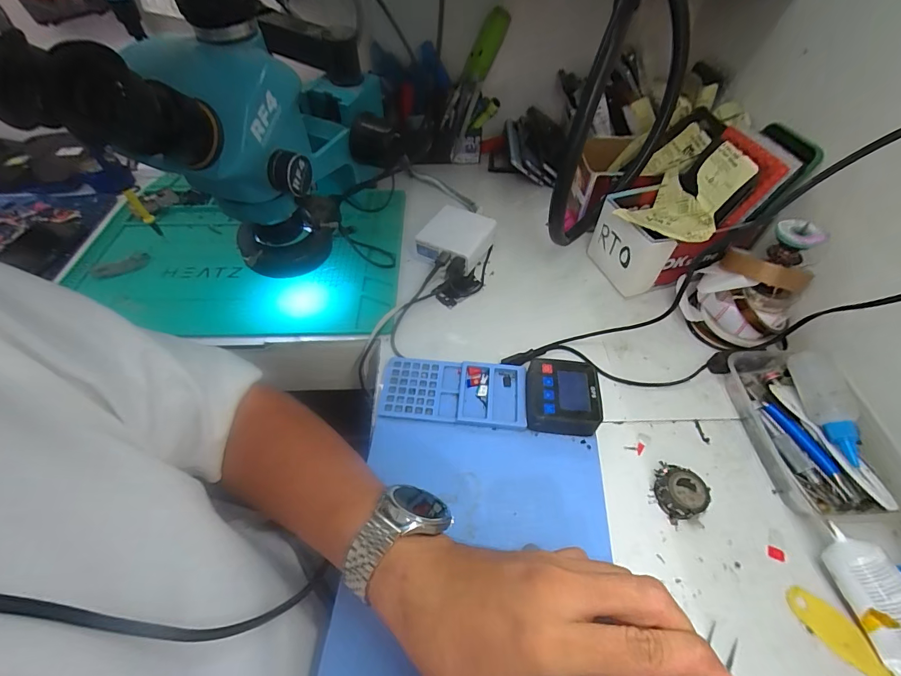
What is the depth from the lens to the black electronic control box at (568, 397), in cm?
39.9
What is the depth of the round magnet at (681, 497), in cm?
35.6
